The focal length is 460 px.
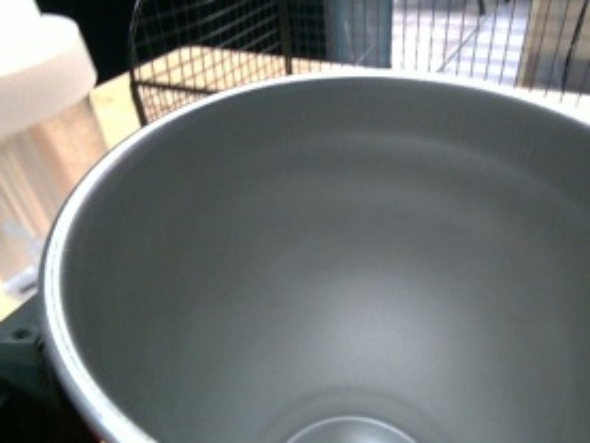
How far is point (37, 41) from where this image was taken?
160mm

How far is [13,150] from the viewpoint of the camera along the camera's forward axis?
16.0cm

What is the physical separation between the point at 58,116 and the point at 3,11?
4.3 centimetres

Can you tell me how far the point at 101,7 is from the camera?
1.32 m

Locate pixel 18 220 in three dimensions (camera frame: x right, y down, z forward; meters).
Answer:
(-0.099, 0.000, 0.172)

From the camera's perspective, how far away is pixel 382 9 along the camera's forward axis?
6.463 ft

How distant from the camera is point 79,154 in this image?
0.18 m

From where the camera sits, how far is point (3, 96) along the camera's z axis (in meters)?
0.15

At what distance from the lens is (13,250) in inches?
6.93

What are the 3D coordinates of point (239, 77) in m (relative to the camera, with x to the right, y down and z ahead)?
(-0.071, -0.187, 0.610)

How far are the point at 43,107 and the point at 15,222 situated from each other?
4.3cm

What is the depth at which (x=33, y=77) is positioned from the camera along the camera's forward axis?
0.16 m

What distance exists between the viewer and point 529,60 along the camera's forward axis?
1.50 m

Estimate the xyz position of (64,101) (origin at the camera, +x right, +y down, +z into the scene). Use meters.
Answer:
(-0.081, -0.043, 0.169)
